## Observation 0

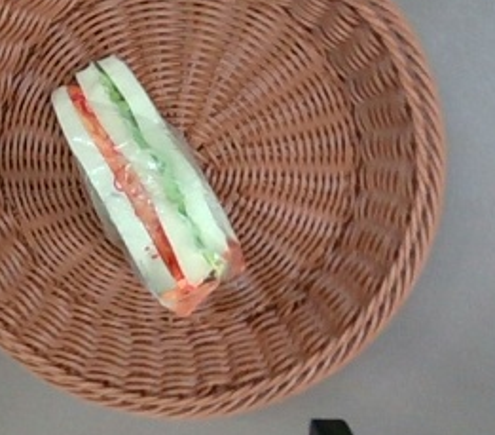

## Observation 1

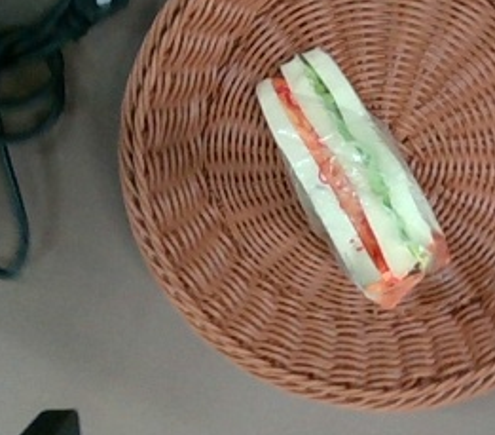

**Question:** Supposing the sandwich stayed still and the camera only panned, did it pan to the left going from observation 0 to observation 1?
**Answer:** yes

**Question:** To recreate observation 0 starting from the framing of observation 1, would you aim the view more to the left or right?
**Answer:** right

